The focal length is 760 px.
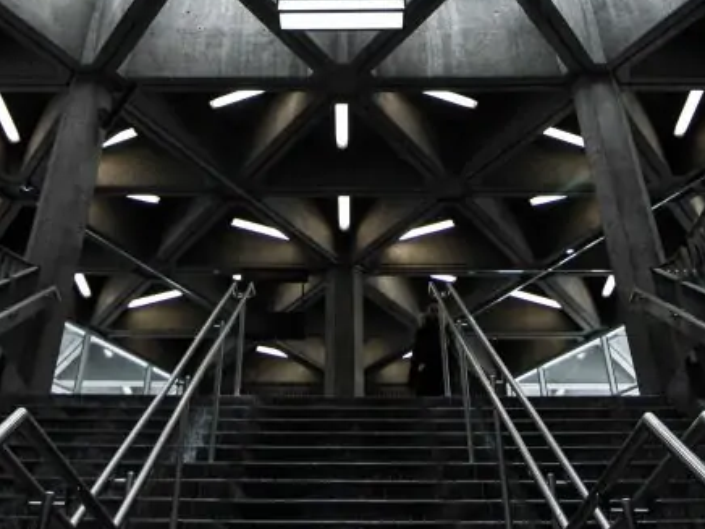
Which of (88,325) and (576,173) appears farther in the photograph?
(88,325)

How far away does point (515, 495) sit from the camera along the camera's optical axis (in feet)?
13.0

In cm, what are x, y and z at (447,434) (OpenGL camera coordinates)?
(67, -121, -540)

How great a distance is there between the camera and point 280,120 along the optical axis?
503 inches

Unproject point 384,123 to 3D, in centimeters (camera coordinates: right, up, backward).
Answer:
(52, 231, -1246)

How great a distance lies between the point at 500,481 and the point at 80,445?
282 cm

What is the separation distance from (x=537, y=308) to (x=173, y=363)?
387 inches

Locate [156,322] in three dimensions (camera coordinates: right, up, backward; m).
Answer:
(-4.94, -1.47, -18.96)

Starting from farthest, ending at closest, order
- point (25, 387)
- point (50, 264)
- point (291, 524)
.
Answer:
point (50, 264)
point (25, 387)
point (291, 524)

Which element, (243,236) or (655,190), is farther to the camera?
(243,236)

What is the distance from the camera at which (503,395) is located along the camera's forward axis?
231 inches

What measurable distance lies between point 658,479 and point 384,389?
19814 millimetres

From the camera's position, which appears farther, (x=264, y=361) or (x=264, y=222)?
(x=264, y=361)

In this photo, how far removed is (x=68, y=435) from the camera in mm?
5333

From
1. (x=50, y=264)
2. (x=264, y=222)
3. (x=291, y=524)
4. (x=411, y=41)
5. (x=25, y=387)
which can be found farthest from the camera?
(x=264, y=222)

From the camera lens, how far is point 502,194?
46.3 feet

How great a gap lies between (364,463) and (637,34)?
8653 mm

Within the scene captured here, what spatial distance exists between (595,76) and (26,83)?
8.40 m

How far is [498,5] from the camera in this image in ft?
40.3

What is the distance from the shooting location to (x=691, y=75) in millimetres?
11405

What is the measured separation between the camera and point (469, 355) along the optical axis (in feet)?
17.3

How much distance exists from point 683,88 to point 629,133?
58.5 inches

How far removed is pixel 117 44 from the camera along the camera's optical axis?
34.9 ft
